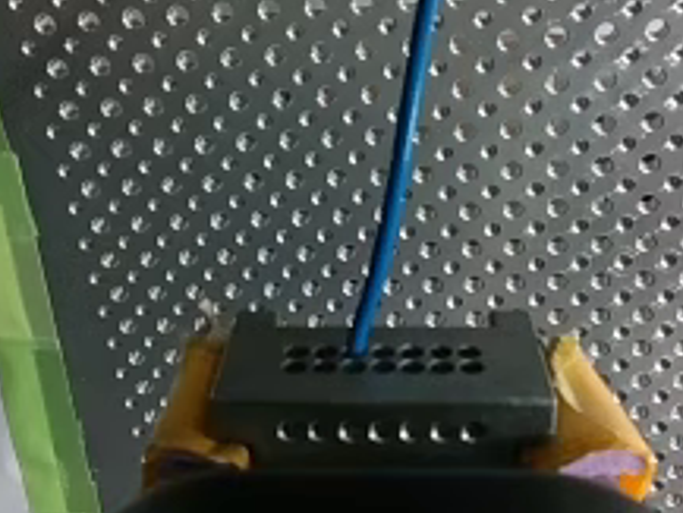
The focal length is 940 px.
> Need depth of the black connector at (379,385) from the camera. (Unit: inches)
4.6 inches.
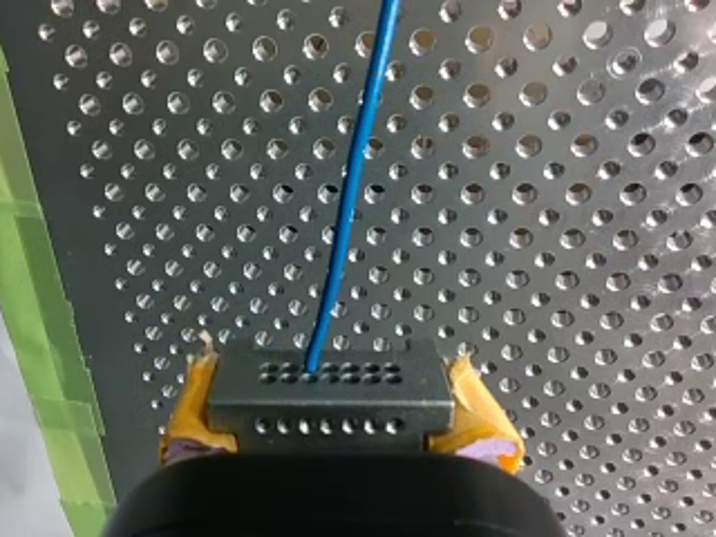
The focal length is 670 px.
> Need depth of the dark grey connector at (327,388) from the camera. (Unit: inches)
4.5 inches.
